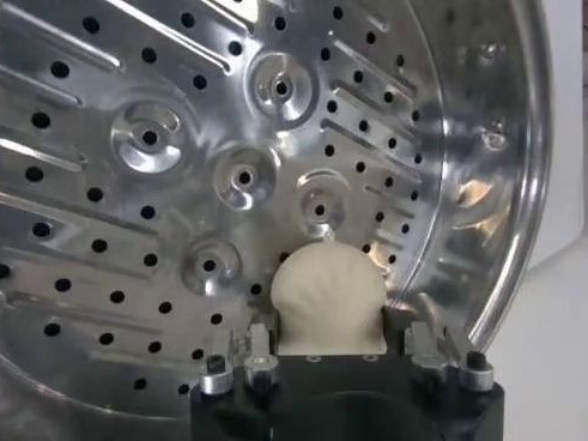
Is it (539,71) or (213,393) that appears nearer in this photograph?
(213,393)

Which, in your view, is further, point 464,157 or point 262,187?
point 464,157

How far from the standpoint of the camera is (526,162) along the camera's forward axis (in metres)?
0.211

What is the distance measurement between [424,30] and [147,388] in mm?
261

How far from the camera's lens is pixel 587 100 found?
1.106m

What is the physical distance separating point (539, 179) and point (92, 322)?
9.70 inches

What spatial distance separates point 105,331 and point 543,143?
0.247 metres

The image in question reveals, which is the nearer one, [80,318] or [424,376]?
[424,376]

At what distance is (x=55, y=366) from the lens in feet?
0.635

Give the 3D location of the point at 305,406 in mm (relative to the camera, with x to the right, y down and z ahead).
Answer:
(4, 63, 133)

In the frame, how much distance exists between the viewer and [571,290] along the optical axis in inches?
20.48

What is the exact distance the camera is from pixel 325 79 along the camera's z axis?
22.2 centimetres

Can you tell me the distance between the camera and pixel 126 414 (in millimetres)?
211

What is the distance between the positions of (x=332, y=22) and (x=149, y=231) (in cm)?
14.9

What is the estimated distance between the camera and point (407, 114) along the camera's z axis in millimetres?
251

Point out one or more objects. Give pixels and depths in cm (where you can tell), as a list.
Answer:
- steamer tray [108,180]: 18.9 cm
- bun [327,300]

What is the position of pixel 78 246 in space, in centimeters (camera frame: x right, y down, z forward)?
(-10.1, 1.2, 19.0)

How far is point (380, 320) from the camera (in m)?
0.223
